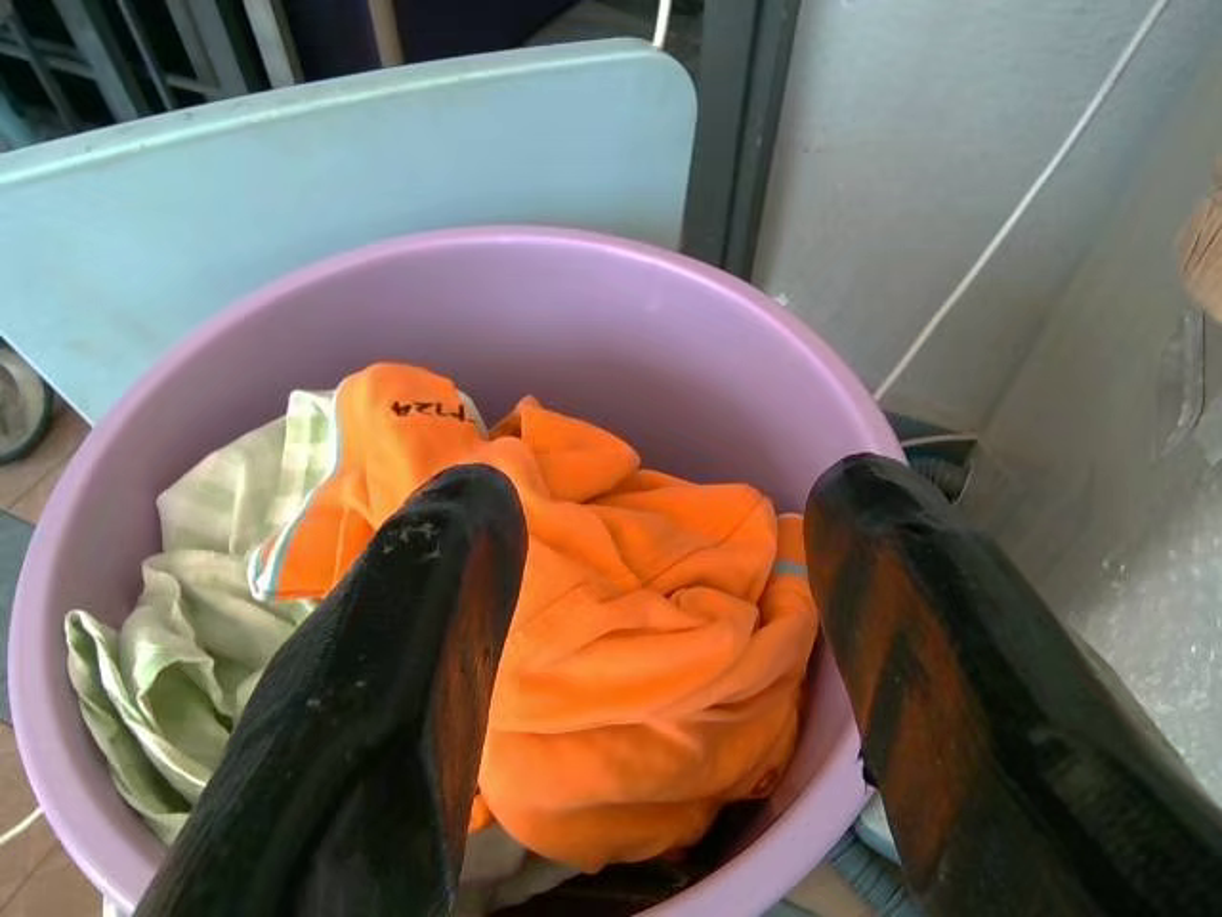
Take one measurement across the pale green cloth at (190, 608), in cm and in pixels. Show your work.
Real size ≈ 15.8 cm
Edges: (103, 755), (319, 394)
Size in pixels = sqrt((319 - 103)^2 + (755 - 394)^2) = 421 px
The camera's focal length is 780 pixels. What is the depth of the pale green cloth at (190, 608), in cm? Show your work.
Depth = focal length * real size / size in pixels = 780 * 15.8 / 421 = 29.3 cm
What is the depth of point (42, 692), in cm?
23.8
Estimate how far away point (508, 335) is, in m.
0.414
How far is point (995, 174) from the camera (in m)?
0.757
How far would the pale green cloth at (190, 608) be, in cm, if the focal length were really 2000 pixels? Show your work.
Depth = focal length * real size / size in pixels = 2000 * 15.8 / 421 = 75.1 cm
